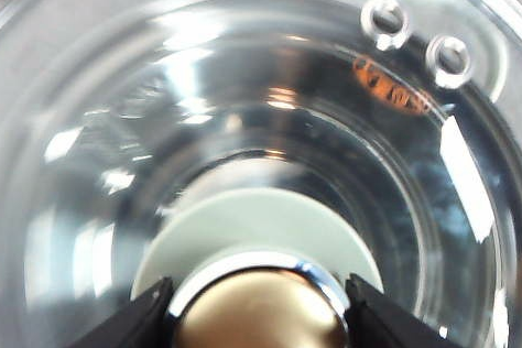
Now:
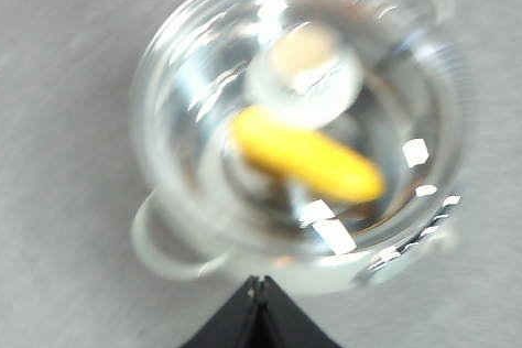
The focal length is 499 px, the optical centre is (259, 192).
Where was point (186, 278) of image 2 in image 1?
out of view
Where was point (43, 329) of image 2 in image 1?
out of view
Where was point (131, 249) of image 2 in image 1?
out of view
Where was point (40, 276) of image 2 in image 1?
out of view
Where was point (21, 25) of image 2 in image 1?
out of view
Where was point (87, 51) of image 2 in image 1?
out of view
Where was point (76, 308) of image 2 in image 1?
out of view
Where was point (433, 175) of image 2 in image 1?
out of view
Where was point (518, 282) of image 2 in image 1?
out of view
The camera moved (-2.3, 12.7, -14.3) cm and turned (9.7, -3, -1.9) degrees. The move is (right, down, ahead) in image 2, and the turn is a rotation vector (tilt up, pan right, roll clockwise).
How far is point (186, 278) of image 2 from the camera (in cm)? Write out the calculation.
In image 1: out of view, so can't triangulate
Depth ≈ 46.0 cm
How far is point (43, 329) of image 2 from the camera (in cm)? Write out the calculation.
In image 1: out of view, so can't triangulate
Depth ≈ 45.1 cm
